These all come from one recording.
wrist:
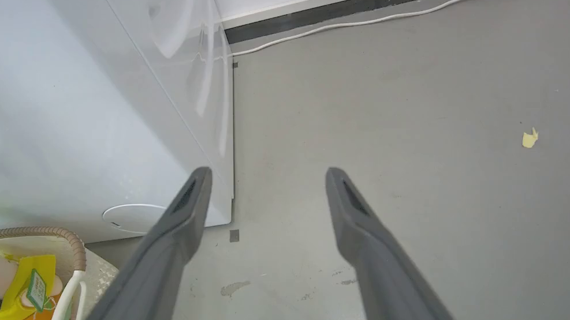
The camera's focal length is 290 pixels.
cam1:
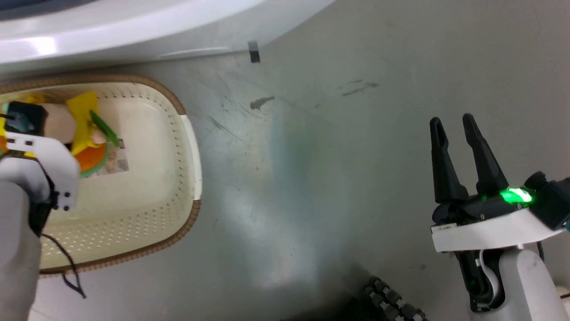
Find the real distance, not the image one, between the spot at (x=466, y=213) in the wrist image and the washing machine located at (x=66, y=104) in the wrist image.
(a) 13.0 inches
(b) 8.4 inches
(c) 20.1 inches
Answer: (c) 20.1 inches
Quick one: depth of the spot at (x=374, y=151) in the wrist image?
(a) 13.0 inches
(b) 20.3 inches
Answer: (b) 20.3 inches
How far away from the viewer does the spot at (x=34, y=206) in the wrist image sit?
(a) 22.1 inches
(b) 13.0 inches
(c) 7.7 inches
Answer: (b) 13.0 inches
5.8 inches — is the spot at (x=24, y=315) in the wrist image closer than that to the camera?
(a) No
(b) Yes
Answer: (a) No
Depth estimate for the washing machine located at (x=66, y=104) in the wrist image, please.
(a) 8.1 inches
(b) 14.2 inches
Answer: (a) 8.1 inches
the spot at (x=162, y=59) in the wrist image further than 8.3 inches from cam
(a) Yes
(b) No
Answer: (a) Yes
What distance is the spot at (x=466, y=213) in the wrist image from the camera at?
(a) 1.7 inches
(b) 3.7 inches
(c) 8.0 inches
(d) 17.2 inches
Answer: (d) 17.2 inches
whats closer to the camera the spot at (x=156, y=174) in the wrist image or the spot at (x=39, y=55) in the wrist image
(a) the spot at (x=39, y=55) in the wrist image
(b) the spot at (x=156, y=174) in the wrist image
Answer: (a) the spot at (x=39, y=55) in the wrist image
